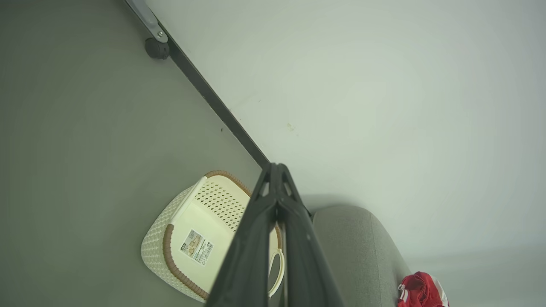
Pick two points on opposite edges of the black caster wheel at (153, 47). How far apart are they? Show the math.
Actual size: about 6.6 cm
Opposite edges: (145, 47), (169, 49)
Size in pixels = sqrt((169 - 145)^2 + (49 - 47)^2) = 24 px
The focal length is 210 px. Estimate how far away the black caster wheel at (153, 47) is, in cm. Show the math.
Depth = focal length * actual size / size in pixels = 210 * 6.6 / 24 = 57.8 cm
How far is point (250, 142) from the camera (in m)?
0.789
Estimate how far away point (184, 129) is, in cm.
61.9
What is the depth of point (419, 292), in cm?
57.1
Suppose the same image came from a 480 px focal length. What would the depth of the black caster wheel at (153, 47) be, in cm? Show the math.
Depth = focal length * actual size / size in pixels = 480 * 6.6 / 24 = 132.0 cm
